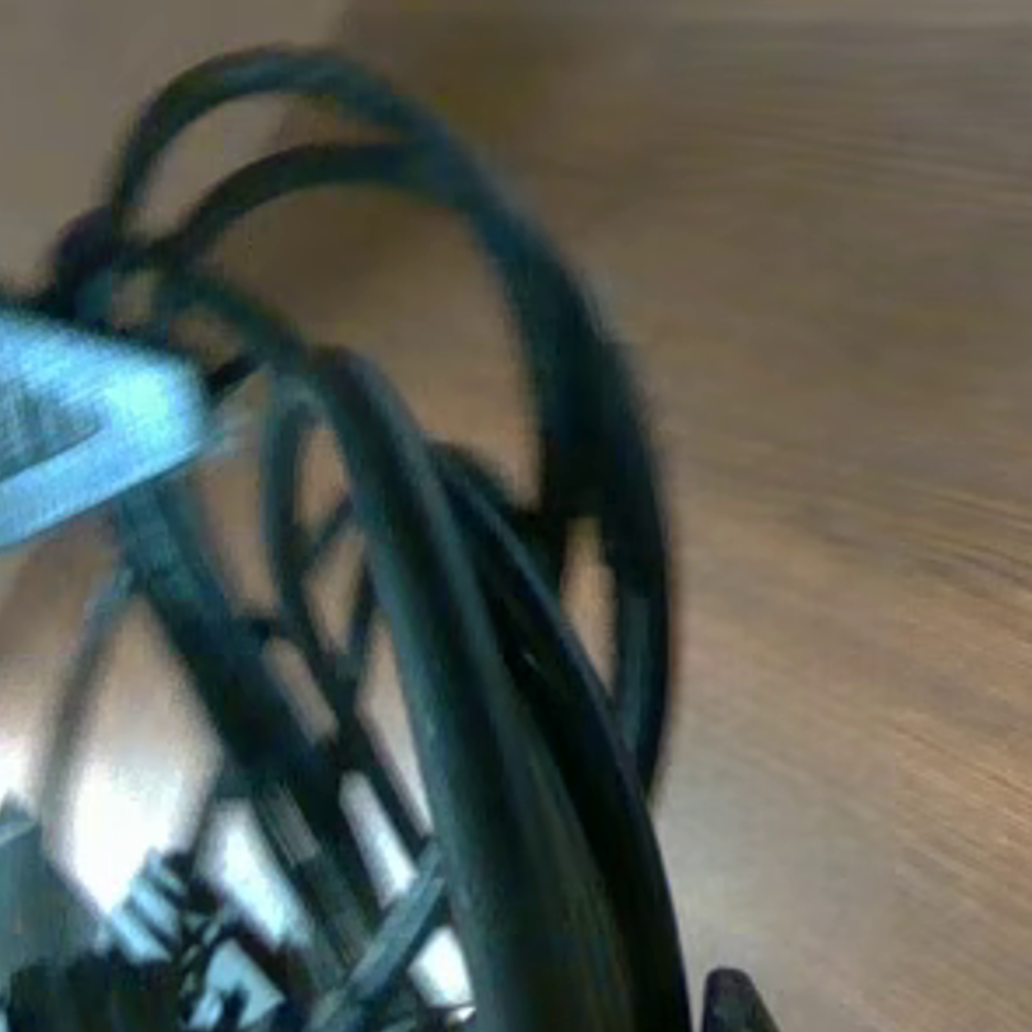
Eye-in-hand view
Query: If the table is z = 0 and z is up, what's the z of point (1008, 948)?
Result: about 0.000 meters
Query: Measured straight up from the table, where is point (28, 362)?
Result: about 0.357 meters
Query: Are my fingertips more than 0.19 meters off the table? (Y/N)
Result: Y
